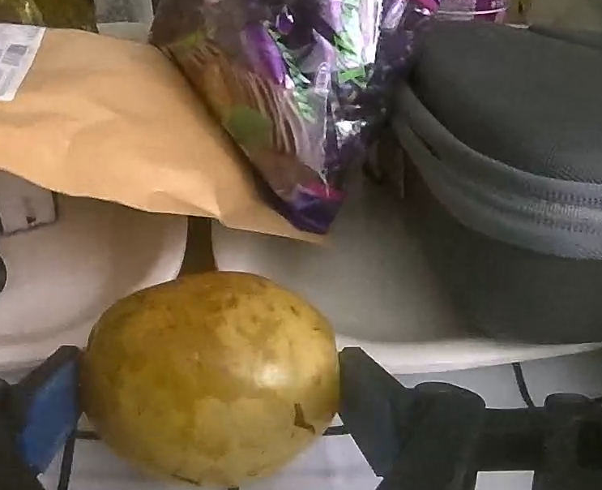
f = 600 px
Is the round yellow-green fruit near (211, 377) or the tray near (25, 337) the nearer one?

The round yellow-green fruit

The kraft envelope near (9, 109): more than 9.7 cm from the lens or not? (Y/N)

Y

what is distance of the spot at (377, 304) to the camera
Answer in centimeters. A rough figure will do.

19 cm

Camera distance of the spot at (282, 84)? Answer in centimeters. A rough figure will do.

20 cm

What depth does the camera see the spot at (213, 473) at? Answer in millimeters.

131 mm

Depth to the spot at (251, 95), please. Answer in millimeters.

200 mm

